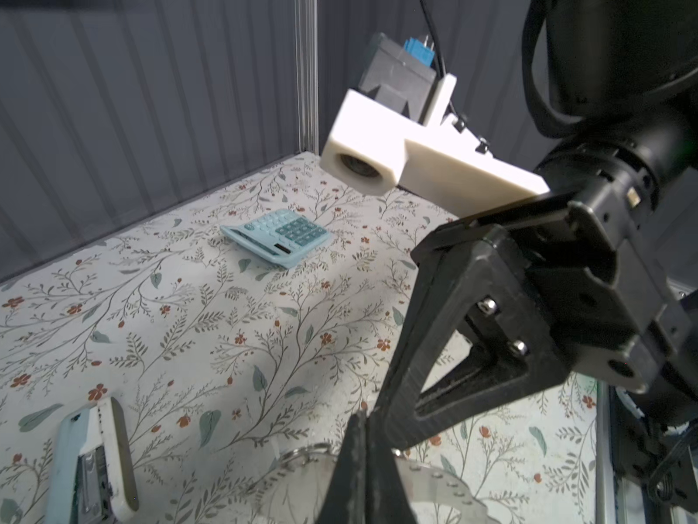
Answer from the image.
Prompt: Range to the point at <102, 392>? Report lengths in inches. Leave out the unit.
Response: 12.7

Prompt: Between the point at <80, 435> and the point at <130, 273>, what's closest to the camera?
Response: point at <80, 435>

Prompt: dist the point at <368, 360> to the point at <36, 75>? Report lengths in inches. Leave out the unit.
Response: 21.1

